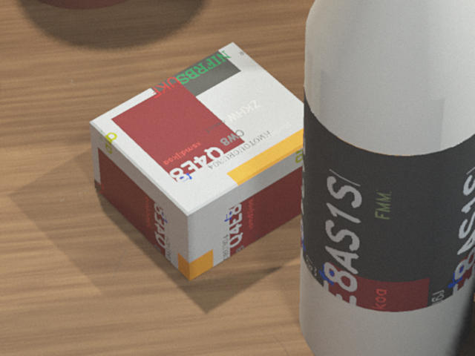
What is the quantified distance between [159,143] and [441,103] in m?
0.154

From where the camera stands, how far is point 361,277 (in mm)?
706

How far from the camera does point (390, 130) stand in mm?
653

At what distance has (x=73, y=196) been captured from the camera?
2.641ft

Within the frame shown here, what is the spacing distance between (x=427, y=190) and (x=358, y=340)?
78 mm

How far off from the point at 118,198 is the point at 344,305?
0.367 feet

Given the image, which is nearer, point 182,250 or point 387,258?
point 387,258

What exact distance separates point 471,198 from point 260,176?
10.0 centimetres

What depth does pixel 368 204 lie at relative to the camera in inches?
26.74

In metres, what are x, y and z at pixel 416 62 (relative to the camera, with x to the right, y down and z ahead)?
(0.052, -0.034, 0.637)

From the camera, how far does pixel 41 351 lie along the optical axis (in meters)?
0.756

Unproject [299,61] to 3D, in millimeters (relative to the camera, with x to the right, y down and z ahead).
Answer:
(24, -45, 852)

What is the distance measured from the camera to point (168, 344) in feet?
2.487

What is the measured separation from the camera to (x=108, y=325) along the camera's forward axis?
2.506ft

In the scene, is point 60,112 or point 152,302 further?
point 60,112

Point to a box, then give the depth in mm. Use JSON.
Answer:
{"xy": [203, 159], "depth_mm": 767}

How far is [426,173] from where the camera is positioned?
667 mm
